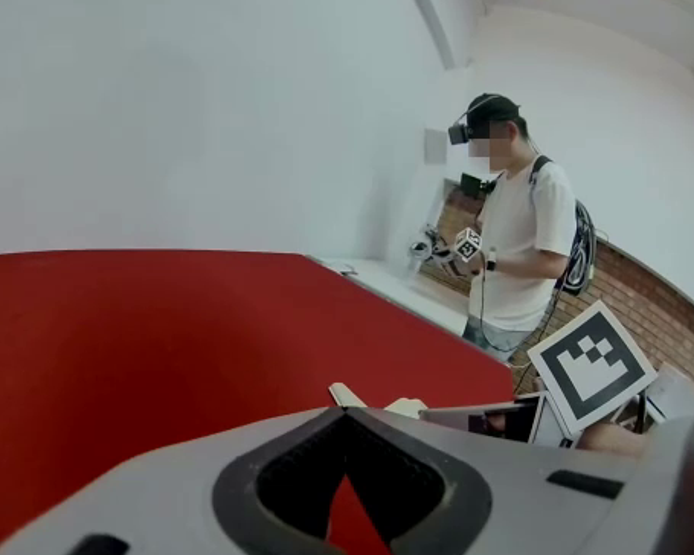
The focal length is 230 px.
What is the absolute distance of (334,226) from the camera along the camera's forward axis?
3.367 ft

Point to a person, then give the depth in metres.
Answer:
[520, 235], 0.739 metres

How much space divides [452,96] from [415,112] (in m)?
0.516

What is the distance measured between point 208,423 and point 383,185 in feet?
4.141

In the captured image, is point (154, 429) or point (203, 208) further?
point (203, 208)

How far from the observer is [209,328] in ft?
1.004

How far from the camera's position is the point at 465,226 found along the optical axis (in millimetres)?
1607

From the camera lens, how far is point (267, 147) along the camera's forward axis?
61.9cm

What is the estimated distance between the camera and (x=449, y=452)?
0.056 metres

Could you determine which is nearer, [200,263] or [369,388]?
[369,388]

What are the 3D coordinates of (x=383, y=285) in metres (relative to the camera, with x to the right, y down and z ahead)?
(0.143, 0.032, 0.891)

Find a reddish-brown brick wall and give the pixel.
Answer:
(677, 311)

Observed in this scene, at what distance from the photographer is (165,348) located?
234 millimetres

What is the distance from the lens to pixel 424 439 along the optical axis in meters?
0.065

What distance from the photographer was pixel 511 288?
0.796 m

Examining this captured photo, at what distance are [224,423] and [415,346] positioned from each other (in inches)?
16.19

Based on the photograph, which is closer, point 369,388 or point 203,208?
point 369,388

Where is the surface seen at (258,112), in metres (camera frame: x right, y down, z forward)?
(-0.240, -0.461, 0.547)

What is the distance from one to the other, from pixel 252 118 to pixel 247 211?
26.6 centimetres
